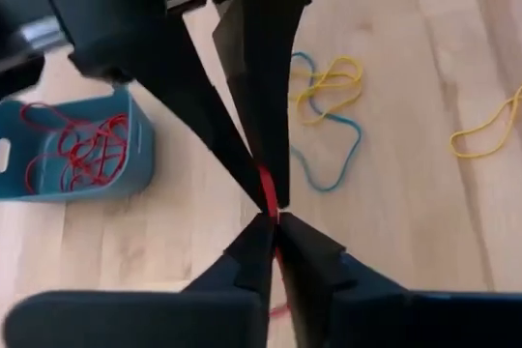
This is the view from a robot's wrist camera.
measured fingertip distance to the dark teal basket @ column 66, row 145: 31.5 centimetres.
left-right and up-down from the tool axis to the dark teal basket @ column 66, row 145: 20.9 centimetres left, 2.8 centimetres down.
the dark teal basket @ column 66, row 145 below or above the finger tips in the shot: Above.
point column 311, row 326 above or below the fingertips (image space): Below.
